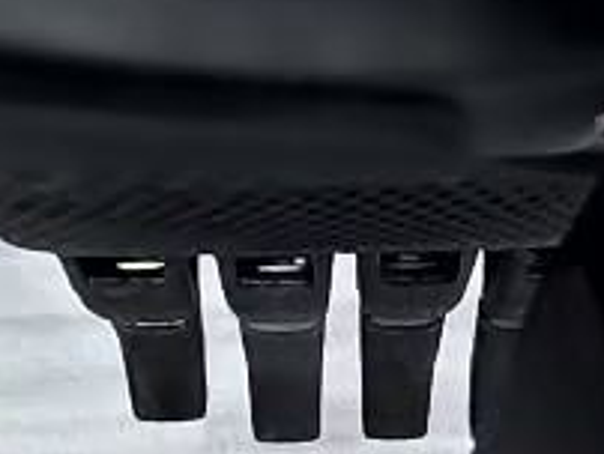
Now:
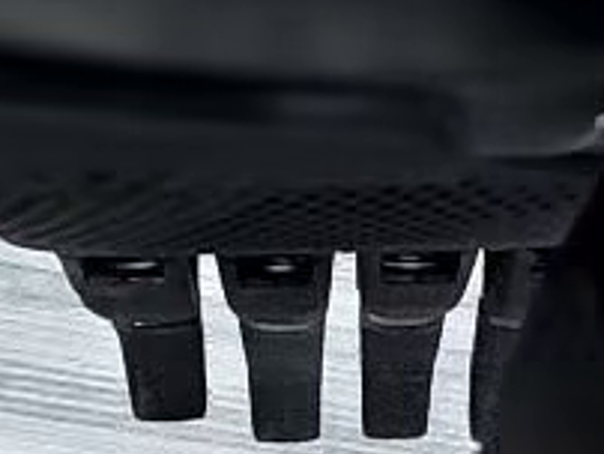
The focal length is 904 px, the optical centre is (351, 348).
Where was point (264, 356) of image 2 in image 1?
on the gripper
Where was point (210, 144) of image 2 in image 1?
on the gripper
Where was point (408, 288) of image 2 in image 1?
on the gripper
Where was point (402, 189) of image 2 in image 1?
on the gripper
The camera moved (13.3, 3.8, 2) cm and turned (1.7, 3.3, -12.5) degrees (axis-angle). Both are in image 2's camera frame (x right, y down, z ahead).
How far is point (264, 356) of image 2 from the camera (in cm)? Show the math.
Match in image 1: it moves with the camera, so can't triangulate
Depth ≈ 17.7 cm
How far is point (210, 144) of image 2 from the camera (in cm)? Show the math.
Match in image 1: it moves with the camera, so can't triangulate
Depth ≈ 6.9 cm
